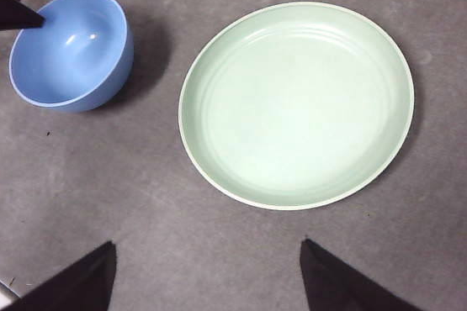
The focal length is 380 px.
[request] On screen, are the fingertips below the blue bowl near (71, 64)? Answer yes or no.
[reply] Yes
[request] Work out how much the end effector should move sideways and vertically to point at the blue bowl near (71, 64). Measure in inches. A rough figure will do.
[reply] 6 left; 1 up
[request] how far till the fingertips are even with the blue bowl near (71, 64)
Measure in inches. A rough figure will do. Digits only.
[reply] 13
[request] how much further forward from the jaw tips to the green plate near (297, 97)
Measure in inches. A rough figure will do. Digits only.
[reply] 10
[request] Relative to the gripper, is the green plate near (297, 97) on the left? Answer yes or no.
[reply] No
